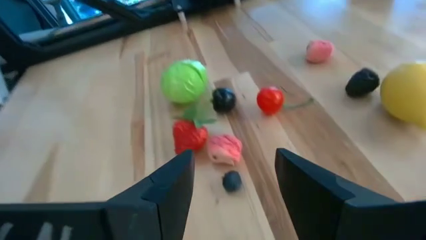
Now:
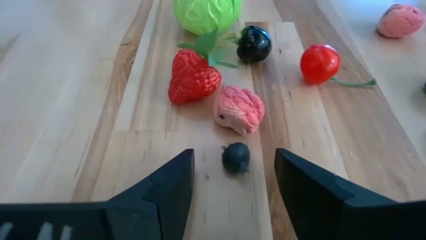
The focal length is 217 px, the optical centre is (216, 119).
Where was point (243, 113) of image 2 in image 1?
[227, 151]
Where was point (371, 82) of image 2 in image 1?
[310, 99]
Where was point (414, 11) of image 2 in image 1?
[323, 43]
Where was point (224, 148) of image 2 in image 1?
[222, 177]
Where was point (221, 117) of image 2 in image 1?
[214, 157]
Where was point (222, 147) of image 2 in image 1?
[221, 177]
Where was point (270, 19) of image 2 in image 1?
[230, 74]
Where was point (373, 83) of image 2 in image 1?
[312, 99]
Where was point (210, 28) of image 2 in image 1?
[189, 97]
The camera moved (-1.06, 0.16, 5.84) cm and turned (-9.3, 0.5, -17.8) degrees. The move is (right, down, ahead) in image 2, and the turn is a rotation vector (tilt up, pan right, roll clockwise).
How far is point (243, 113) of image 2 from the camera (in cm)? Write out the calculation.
Match in image 1: (227, 151)
Lens distortion: small
With the camera's turn undone = (227, 151) rotated by (9.3, -0.5, 17.8) degrees = (220, 118)
Disparity in x = 220 - 243 = -23 px
Pixels from centre = 220 - 216 = 4 px
Depth = (focal length × move right - pixels from centre × move ahead) / disparity = (217 × (-1.06) - 4 × 5.84) / (-23) = (-230.02 - 23.36) / (-23) = -253.38 / (-23) = 11.0 cm
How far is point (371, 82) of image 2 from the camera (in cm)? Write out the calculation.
Match in image 1: (310, 99)
Lens distortion: small
With the camera's turn undone = (310, 99) rotated by (9.3, -0.5, 17.8) degrees = (316, 94)
Disparity in x = 316 - 371 = -55 px
Pixels from centre = 316 - 216 = 100 px
Depth = (focal length × move right - pixels from centre × move ahead) / disparity = (217 × (-1.06) - 100 × 5.84) / (-55) = (-230.02 - 584) / (-55) = -814.02 / (-55) = 14.8 cm
